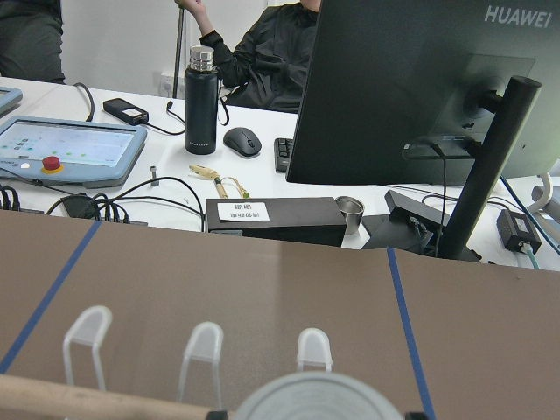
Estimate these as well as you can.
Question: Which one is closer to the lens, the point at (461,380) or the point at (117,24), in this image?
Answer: point at (461,380)

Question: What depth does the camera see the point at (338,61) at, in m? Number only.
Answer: 0.506

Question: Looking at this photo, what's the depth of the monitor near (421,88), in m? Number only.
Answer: 0.554

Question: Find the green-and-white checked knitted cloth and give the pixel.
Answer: not found

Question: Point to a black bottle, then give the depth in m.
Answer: (200,101), 0.850 m

